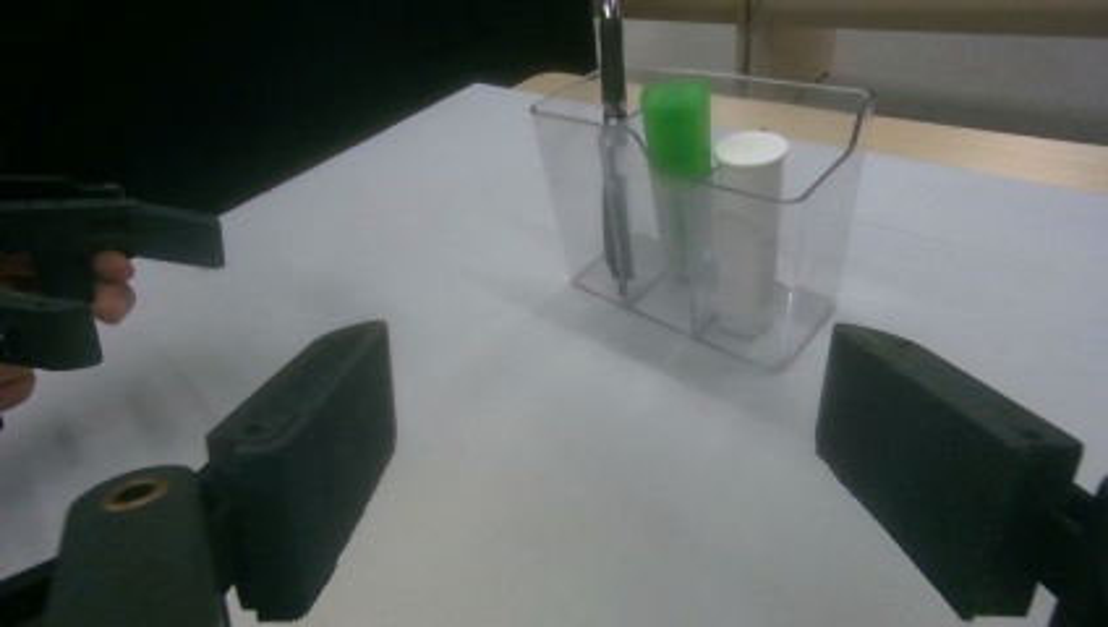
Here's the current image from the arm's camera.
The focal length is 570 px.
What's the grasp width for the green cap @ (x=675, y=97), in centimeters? 2.3
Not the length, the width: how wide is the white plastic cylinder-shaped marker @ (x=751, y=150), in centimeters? 2.3
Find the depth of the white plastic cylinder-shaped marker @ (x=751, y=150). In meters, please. 0.211
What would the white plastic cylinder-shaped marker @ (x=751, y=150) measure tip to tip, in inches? 3.2
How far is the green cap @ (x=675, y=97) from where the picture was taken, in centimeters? 19.8
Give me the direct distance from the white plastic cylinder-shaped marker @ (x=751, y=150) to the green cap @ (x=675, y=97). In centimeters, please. 3.7
